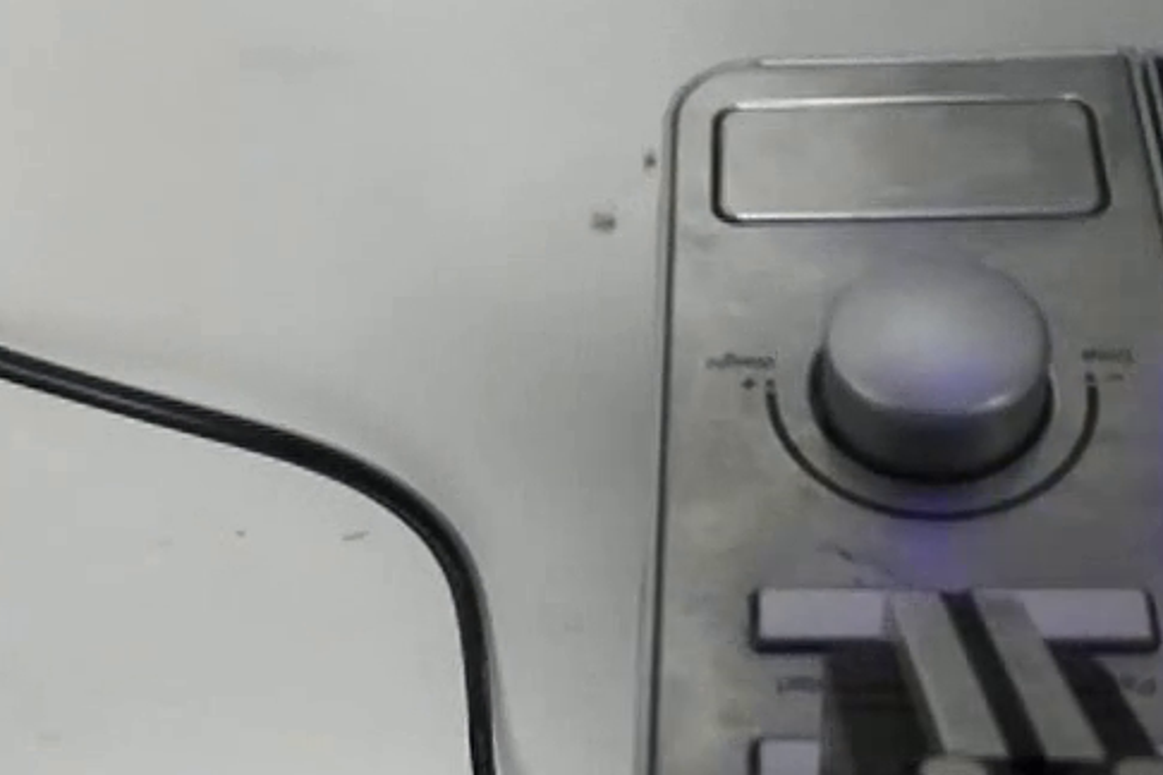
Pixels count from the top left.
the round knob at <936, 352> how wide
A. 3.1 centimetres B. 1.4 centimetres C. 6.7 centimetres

A. 3.1 centimetres

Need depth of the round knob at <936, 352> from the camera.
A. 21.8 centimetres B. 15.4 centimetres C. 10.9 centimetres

A. 21.8 centimetres

